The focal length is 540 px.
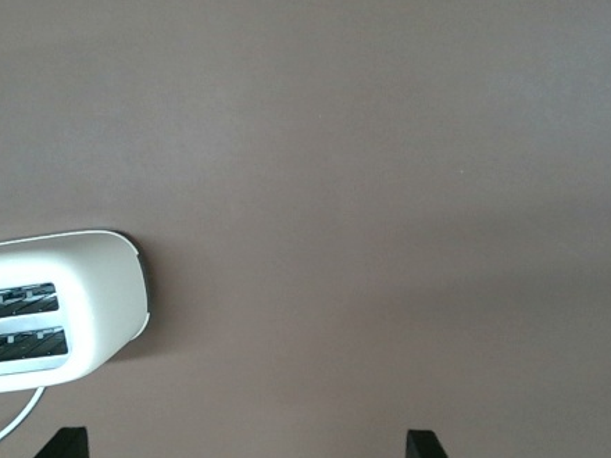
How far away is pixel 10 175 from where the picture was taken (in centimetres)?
61.5

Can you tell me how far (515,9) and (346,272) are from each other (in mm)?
338

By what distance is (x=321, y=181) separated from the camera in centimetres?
61.5

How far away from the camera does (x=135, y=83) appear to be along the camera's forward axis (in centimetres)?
60.5

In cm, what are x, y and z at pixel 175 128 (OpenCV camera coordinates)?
(-14.7, -11.3, 61.0)

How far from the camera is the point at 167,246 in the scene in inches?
24.48

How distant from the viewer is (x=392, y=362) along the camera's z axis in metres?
0.634

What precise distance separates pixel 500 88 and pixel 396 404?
380 mm

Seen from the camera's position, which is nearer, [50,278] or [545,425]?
[50,278]

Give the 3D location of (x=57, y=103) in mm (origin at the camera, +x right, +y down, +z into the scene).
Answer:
(-283, -143, 607)

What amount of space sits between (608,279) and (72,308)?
57.5 centimetres

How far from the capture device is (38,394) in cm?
63.3

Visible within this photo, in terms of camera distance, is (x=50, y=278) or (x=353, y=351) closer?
(x=50, y=278)

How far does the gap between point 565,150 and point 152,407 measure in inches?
22.27

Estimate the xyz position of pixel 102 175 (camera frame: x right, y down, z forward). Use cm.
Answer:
(-23.5, -6.1, 61.4)

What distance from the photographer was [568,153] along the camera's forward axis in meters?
0.612

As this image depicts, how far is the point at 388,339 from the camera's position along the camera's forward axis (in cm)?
63.1

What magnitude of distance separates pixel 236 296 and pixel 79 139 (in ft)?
0.837

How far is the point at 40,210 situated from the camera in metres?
0.618

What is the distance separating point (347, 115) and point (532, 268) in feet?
0.896

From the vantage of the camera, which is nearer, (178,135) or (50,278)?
(50,278)
